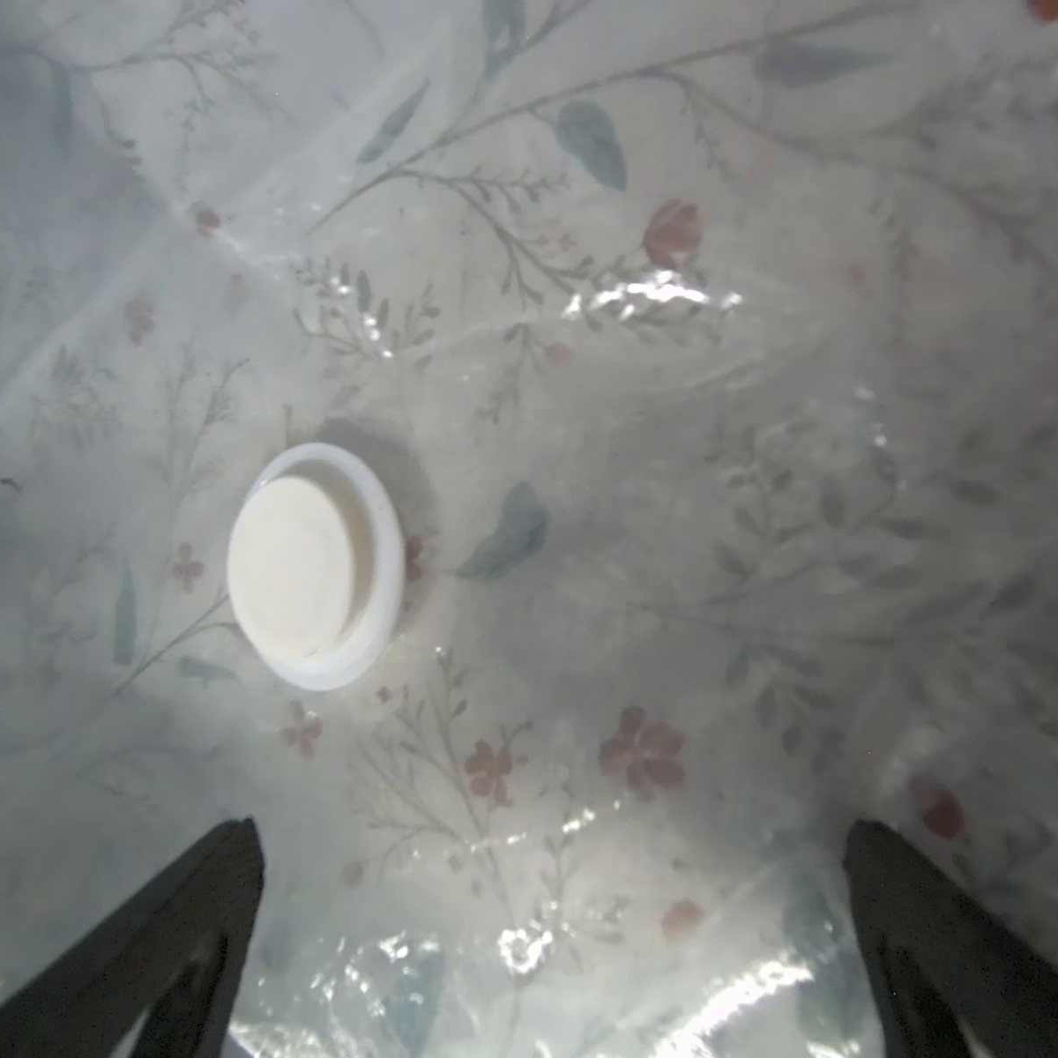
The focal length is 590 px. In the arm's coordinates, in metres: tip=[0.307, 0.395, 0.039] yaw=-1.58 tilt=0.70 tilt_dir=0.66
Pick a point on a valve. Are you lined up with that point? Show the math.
Valve: at (316, 564)
Going straight down, the gripper lands at: (625, 805)
Offset right in the picture ~ -0.079 m
Offset up in the picture ~ 0.043 m
Picture right, in the arm's axes = (cos(yaw), sin(yaw)) = (cos(-1.58), sin(-1.58)) = (-0.009, -1.000)
Picture up, in the arm's axes = (-sin(yaw), cos(yaw)) = (1.000, -0.009)
Move = offset right * picture right + offset up * picture up = -0.079 * (-0.009, -1.000) + 0.043 * (1.000, -0.009) = (0.044, 0.079) m
Goal = tip + move = (0.307, 0.395) + (0.044, 0.079) = (0.351, 0.474) m
Distance to move = sqrt(0.044**2 + 0.079**2) = 0.090 m
Lined up (within 0.02 m)? 0.090 >= 0.02, so no
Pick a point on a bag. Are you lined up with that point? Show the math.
Bag: at (747, 460)
Going straight down, the gripper lands at: (625, 805)
Offset right in the picture ~ 0.024 m
Offset up in the picture ~ 0.062 m
Picture right, in the arm's axes = (cos(yaw), sin(yaw)) = (cos(-1.58), sin(-1.58)) = (-0.009, -1.000)
Picture up, in the arm's axes = (-sin(yaw), cos(yaw)) = (1.000, -0.009)
Move = offset right * picture right + offset up * picture up = 0.024 * (-0.009, -1.000) + 0.062 * (1.000, -0.009) = (0.062, -0.025) m
Goal = tip + move = (0.307, 0.395) + (0.062, -0.025) = (0.369, 0.370) m
Distance to move = sqrt(0.062**2 + (-0.025)**2) = 0.067 m
Lined up (within 0.02 m)? 0.067 >= 0.02, so no
